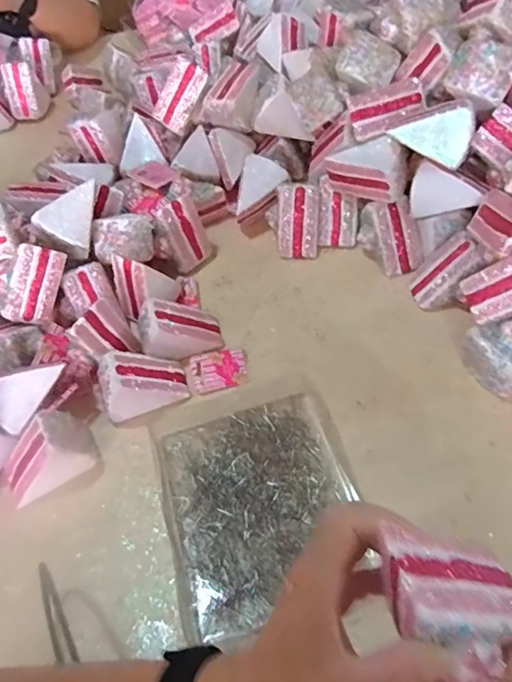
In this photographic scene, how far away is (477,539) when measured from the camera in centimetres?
47.5

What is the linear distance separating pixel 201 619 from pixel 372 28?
732 millimetres

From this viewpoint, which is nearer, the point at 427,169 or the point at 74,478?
the point at 74,478

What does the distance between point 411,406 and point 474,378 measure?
79 millimetres

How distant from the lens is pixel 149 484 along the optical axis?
538 mm

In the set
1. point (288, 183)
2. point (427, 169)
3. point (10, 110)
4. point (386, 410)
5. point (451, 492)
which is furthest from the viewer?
point (10, 110)

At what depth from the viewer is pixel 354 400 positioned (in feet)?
1.841

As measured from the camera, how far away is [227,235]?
731mm

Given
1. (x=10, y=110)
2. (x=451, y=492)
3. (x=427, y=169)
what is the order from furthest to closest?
(x=10, y=110), (x=427, y=169), (x=451, y=492)

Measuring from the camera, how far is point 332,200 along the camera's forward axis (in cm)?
68.5

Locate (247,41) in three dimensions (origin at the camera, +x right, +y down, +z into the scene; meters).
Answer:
(-0.016, -0.534, 0.936)

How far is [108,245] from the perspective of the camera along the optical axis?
647 mm

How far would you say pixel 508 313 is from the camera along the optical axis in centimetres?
51.7

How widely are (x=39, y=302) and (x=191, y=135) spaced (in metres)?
0.335

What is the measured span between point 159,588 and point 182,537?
4.7 cm

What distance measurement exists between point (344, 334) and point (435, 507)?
0.217 meters

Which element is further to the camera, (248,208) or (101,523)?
(248,208)

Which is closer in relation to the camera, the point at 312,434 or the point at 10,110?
the point at 312,434

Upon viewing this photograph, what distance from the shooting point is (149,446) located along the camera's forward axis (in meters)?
0.559

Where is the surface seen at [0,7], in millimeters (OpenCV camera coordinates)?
(-455, -594, 936)

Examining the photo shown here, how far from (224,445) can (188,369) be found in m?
0.106

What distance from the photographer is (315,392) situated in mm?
570

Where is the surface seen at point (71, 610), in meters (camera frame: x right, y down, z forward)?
(-0.169, 0.248, 0.483)
